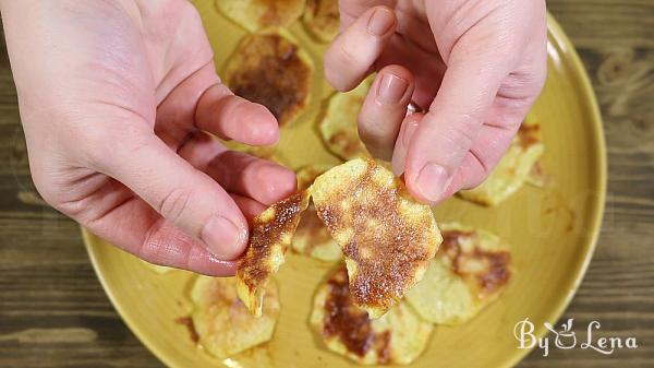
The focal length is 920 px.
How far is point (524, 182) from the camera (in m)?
0.417
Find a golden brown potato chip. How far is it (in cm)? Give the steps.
Location: (376, 230)
Edge pixels: (346, 163), (403, 294)
Span in the image = √((403 - 346)² + (294 - 163)²) = 143 px
Actual span ≈ 5.0 cm
Distance = focal length × actual span / span in the image = 920 × 5.0 / 143 = 32.2 cm
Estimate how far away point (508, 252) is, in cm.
40.8
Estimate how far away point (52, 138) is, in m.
0.313
